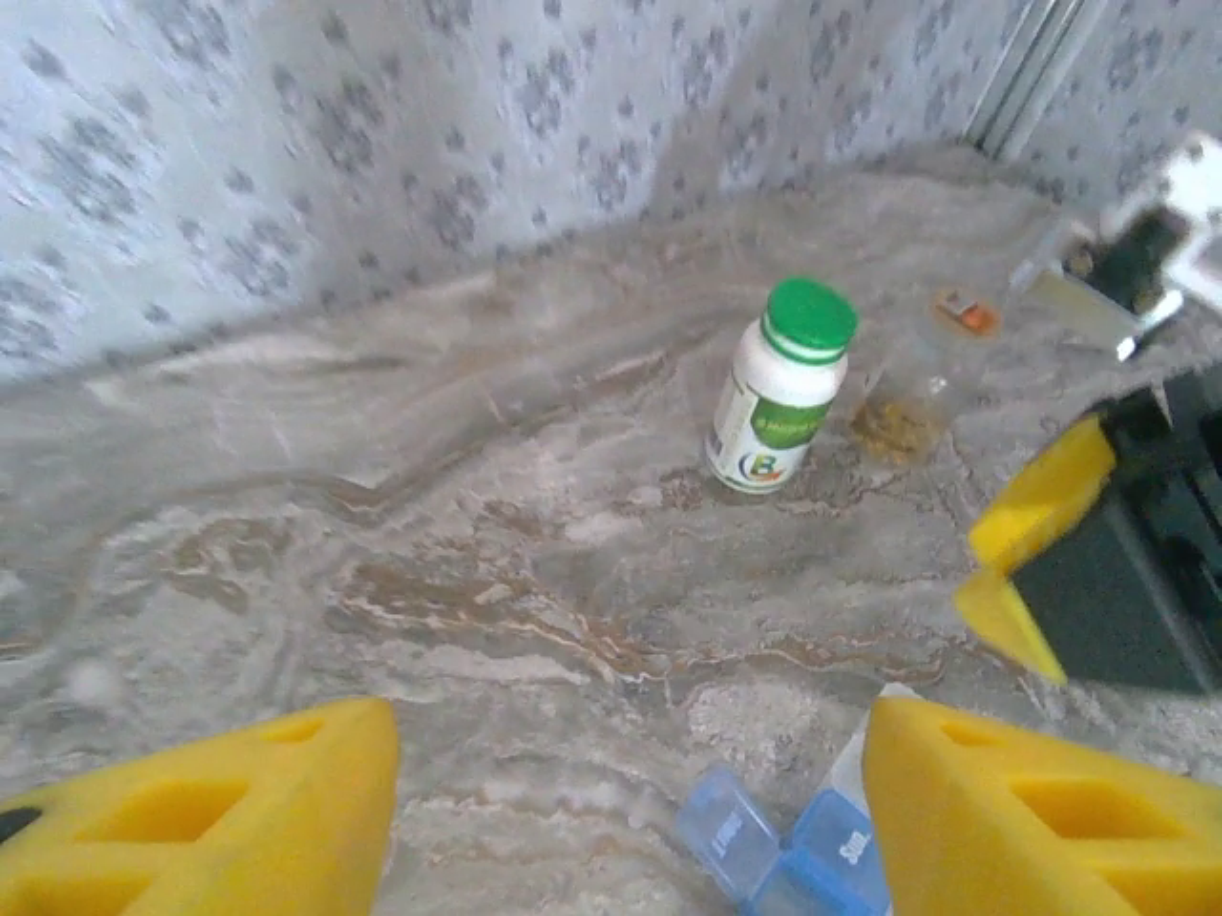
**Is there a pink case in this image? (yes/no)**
no

